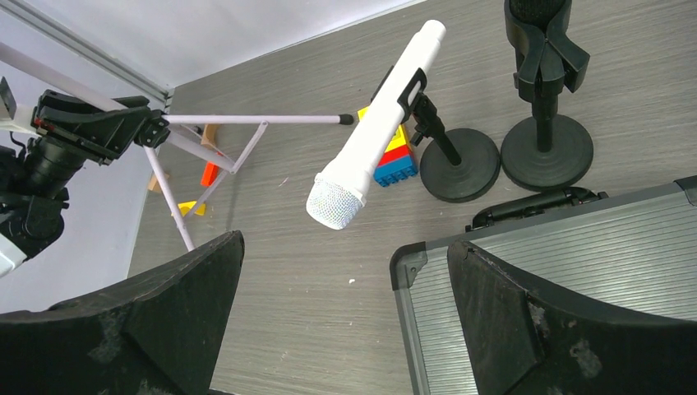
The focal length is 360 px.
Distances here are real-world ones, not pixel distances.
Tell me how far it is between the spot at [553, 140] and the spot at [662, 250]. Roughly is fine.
20cm
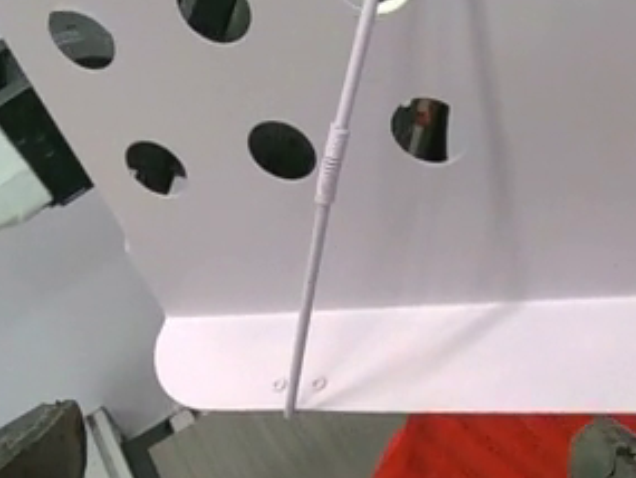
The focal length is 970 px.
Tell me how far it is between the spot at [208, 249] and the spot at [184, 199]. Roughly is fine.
2cm
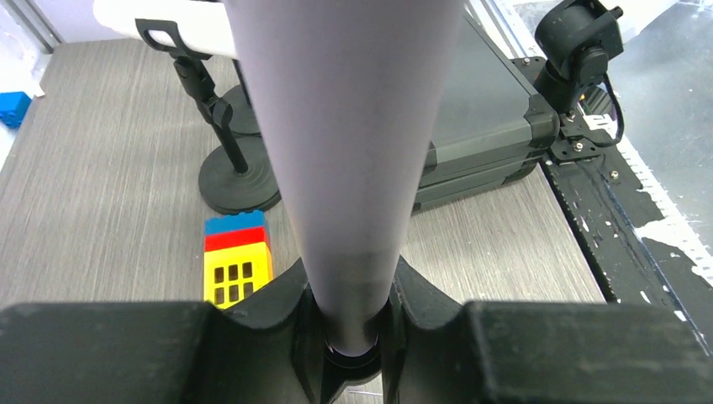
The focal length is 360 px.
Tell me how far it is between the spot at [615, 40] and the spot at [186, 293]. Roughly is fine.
55cm
